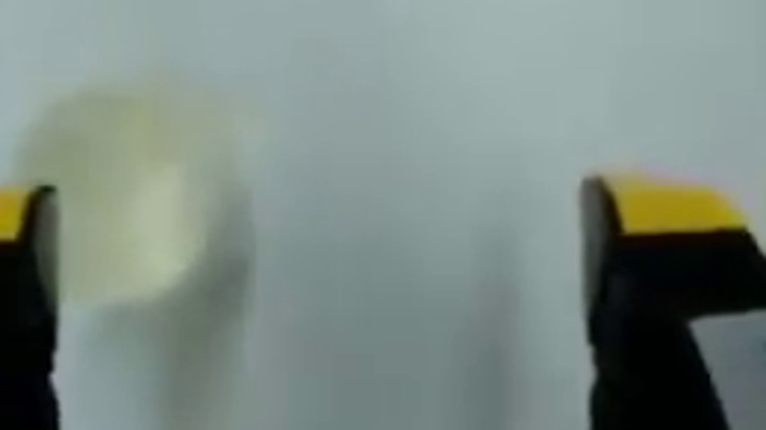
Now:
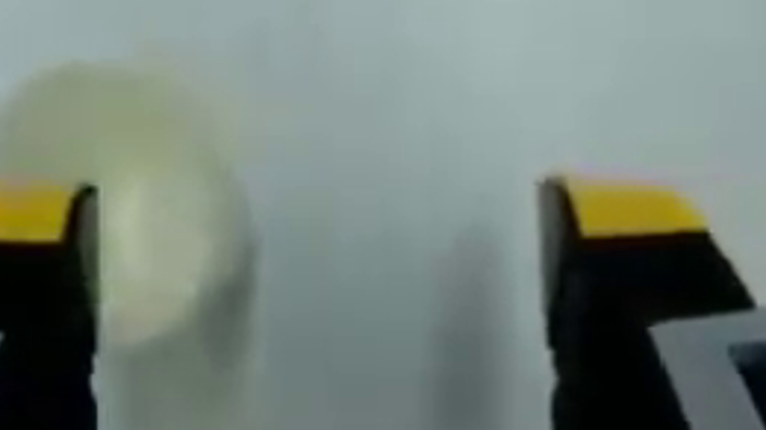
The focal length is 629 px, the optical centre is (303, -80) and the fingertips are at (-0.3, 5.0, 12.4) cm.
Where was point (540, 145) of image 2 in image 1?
[540, 149]
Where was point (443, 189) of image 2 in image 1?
[445, 196]
